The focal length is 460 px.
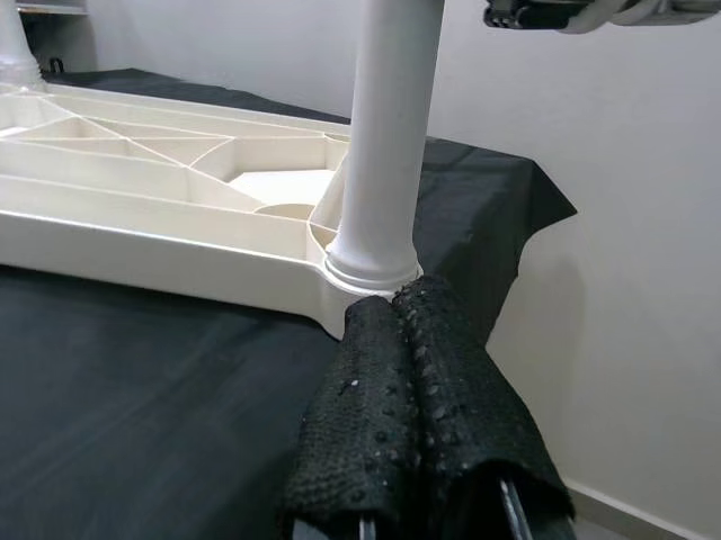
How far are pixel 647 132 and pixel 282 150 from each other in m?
0.48

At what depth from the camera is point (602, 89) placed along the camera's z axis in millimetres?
608

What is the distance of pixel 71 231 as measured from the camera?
0.27m

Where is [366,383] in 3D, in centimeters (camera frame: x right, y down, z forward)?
(0.1, 1.5, 6.3)

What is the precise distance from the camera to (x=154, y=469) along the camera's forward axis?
177mm

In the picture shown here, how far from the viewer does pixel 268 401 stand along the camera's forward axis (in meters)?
0.21

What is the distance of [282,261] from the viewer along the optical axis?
0.26 m

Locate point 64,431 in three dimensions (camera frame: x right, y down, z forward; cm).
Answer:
(-12.2, 6.6, 18.9)

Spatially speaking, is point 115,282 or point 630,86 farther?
point 630,86

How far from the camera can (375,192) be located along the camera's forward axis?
0.24 meters

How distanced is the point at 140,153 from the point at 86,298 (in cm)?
16.8

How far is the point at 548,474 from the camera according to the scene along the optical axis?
60 millimetres

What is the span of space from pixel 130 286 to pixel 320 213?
0.417 ft

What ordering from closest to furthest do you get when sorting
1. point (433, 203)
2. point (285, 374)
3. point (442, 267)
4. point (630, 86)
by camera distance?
point (285, 374)
point (442, 267)
point (433, 203)
point (630, 86)

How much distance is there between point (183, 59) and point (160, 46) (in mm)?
60

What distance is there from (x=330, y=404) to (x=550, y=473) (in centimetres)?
3.0

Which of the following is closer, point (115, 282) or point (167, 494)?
point (167, 494)

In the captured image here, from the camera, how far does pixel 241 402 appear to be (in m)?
0.21

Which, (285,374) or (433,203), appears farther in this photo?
(433,203)

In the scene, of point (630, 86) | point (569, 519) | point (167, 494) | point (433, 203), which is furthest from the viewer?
point (630, 86)

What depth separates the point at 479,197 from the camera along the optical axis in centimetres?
49.9

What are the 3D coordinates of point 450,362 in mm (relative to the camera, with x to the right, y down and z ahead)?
(12, 13, 66)

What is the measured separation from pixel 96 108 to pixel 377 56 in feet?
1.45
